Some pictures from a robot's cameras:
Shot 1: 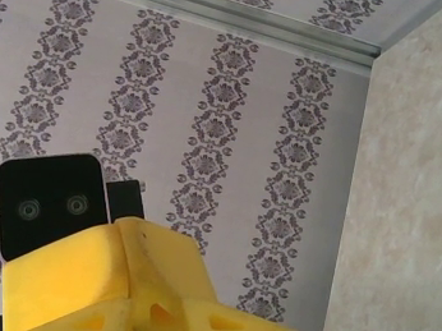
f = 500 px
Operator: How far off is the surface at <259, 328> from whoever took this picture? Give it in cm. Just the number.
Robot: 8.0
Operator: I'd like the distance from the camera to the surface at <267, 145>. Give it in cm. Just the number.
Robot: 79.5
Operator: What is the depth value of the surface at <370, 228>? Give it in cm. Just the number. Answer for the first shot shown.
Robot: 65.3
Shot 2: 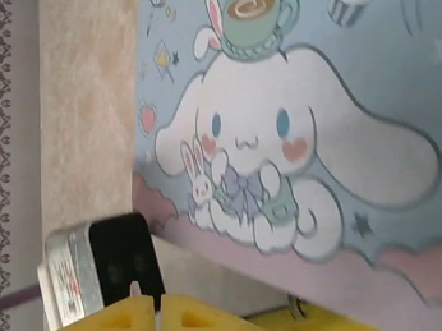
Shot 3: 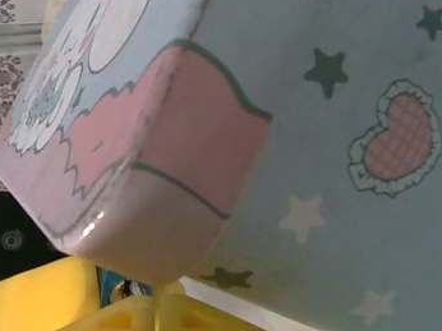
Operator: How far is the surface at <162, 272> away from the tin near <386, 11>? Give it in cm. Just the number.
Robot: 4.8
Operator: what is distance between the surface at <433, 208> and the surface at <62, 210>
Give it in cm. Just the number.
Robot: 5.6
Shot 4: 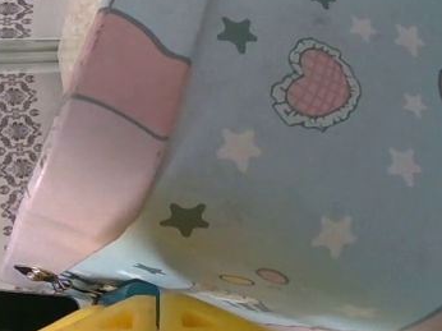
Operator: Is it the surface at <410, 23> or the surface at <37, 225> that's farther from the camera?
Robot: surface at <410, 23>
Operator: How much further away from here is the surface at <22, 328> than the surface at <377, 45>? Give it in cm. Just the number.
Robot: 10.2
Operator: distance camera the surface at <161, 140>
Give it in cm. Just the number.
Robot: 7.1
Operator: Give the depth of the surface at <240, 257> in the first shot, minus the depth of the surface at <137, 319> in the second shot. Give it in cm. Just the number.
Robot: 67.5
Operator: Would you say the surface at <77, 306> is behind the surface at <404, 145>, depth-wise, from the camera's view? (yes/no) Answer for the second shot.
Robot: yes
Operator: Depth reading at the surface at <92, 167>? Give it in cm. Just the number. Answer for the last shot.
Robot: 7.0
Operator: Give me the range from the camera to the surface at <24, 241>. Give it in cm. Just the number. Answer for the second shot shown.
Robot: 73.2
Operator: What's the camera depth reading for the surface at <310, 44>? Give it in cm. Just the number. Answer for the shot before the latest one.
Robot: 6.8
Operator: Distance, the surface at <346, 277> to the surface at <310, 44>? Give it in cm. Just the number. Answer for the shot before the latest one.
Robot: 3.4
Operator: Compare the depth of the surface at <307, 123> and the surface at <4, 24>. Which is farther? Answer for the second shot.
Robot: surface at <4, 24>
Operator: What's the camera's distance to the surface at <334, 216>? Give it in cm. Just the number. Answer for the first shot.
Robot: 78.1
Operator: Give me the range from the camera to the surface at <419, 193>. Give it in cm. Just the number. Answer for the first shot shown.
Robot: 56.6
